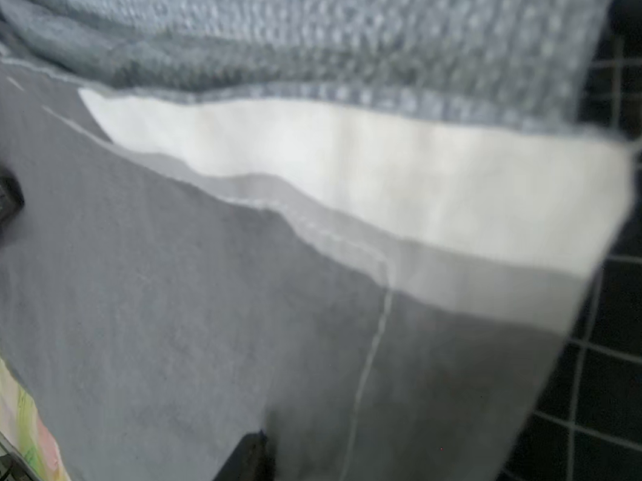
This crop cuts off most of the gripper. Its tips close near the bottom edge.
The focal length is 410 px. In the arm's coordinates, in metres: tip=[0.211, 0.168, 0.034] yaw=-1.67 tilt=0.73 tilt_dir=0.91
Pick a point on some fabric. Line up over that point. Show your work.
Fabric: pixel (154, 293)
Spot straight below the gripper: (355, 454)
Gap right in the picture ≈ -0.061 m
Gap up in the picture ≈ 0.029 m
Picture right, in the arm's axes = (cos(yaw), sin(yaw)) = (cos(-1.67), sin(-1.67)) = (-0.099, -0.995)
Picture up, in the arm's axes = (-sin(yaw), cos(yaw)) = (0.995, -0.099)
Move = gap right * picture right + gap up * picture up = -0.061 * (-0.099, -0.995) + 0.029 * (0.995, -0.099) = (0.035, 0.058) m
New position = tip + move = (0.211, 0.168) + (0.035, 0.058) = (0.246, 0.226) m
Length of the move = sqrt(0.035^2 + 0.058^2) = 0.068 m
Already lined up (within 0.02 m)? 0.068 >= 0.02, so no
